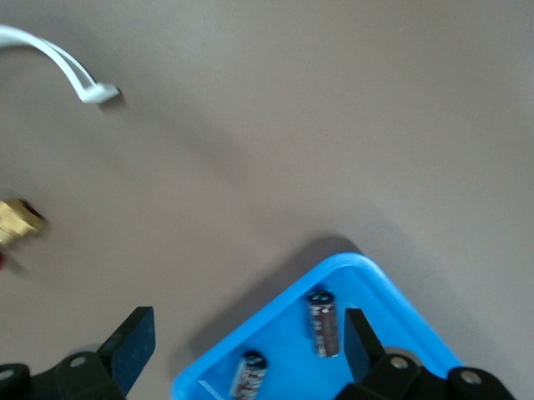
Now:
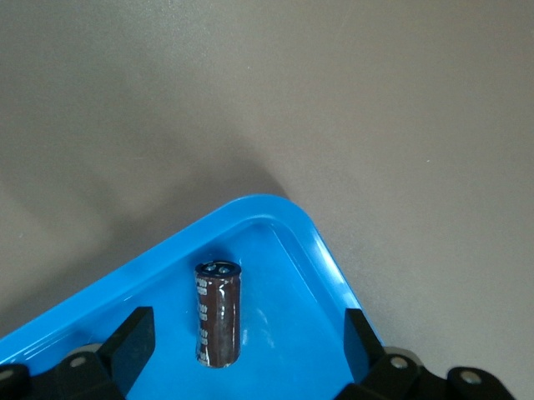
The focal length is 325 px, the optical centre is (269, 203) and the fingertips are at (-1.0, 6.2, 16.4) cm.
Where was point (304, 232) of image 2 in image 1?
[373, 272]
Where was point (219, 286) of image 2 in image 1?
[323, 309]
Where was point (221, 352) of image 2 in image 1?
[330, 348]
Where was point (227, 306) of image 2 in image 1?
[330, 320]
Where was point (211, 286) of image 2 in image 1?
[320, 309]
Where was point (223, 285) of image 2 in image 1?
[326, 308]
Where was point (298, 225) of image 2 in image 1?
[369, 269]
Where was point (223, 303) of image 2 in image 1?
[327, 319]
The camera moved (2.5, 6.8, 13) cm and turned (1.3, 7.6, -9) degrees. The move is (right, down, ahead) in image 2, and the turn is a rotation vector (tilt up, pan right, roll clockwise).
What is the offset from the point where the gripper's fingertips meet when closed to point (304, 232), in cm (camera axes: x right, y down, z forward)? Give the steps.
In image 1: (373, 272)
Lens distortion: small
With the camera's turn undone = (373, 272) rotated by (-1.3, -7.6, 9) degrees = (316, 289)
Parallax in y = 289 - 232 = 57 px
Pixels from centre = 289 - 203 = 86 px
Depth = (focal length × move down - pixels from centre × move ahead) / parallax = (325 × 6.8 - 86 × 13) / 57 = (2210 - 1118) / 57 = 1092 / 57 = 19.2 cm
Right of the camera = (x - centre x) × depth / focal length = (304 - 269) × 19.2 / 325 = 2.1 cm
Down from the camera = (y - centre y) × depth / focal length = (232 - 203) × 19.2 / 325 = 1.7 cm
From the fingertips = (right, down, depth) - fingertips = (2.1, 1.7, 19.2) - (-1.0, 6.2, 16.4) = (3.1, -4.5, 2.8) cm
Between the fingers? no
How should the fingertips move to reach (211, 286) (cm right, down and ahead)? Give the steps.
In image 1: (320, 309)
Lens distortion: small
With the camera's turn undone = (320, 309) rotated by (-1.3, -7.6, 9) degrees = (259, 320)
Parallax in x = 259 - 211 = 48 px
Pixels from centre = 259 - 269 = -10 px
Depth = (focal length × move right - pixels from centre × move ahead) / parallax = (325 × 2.5 - (-10) × 13) / 48 = (812.5 - (-130)) / 48 = 942.5 / 48 = 19.6 cm
Right of the camera = (x - centre x) × depth / focal length = (211 - 269) × 19.6 / 325 = -3.5 cm
Down from the camera = (y - centre y) × depth / focal length = (286 - 203) × 19.6 / 325 = 5.0 cm
From the fingertips = (right, down, depth) - fingertips = (-3.5, 5.0, 19.6) - (-1.0, 6.2, 16.4) = (-2.5, -1.2, 3.2) cm
Between the fingers? no
